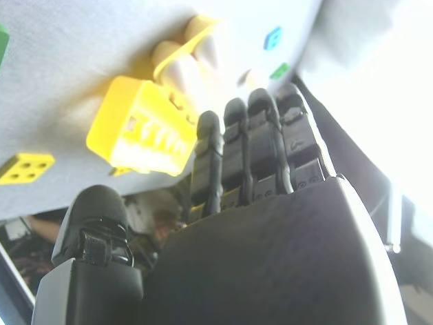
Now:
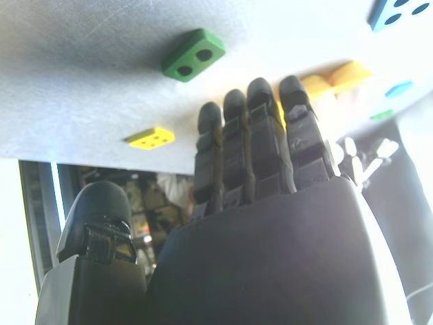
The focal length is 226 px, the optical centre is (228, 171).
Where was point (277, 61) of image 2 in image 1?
[102, 33]
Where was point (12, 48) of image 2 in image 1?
out of view
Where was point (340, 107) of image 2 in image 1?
[203, 65]
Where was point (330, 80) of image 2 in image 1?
[183, 41]
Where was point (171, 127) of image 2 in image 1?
[39, 147]
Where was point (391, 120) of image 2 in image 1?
[293, 74]
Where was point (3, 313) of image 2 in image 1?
out of view
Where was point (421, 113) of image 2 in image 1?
[312, 57]
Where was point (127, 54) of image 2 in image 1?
out of view
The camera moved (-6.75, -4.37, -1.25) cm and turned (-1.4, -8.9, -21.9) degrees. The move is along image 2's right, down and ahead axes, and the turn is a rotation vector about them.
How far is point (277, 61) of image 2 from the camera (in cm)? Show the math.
Same point in image 1: (102, 33)
Lens distortion: small
Corrected for the turn = (102, 33) rotated by (1.4, 8.9, 21.9) degrees = (200, 3)
Parallax in x = 200 − 277 = -77 px
Pixels from centre = 200 − 228 = -28 px
Depth = (focal length × move right − pixels from centre × move ahead) ÷ parallax = (226 × (-6.75) − (-28) × (-1.25)) ÷ (-77) = (-1525.5 − 35) ÷ (-77) = -1560.5 ÷ (-77) = 20.3 cm
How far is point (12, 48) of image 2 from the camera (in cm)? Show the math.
Same point in image 1: out of view, so can't triangulate
Estimated depth ≈ 11.5 cm
